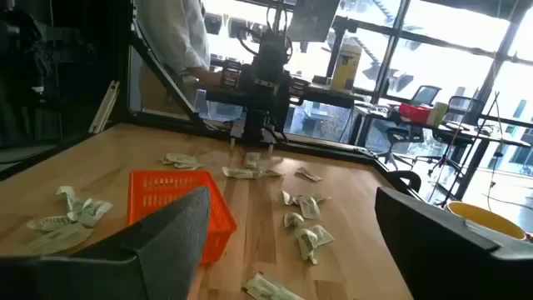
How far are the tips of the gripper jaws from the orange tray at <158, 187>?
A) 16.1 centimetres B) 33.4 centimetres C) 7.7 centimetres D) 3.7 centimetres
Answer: B) 33.4 centimetres
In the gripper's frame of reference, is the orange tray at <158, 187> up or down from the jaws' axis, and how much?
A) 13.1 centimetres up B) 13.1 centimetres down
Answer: B) 13.1 centimetres down
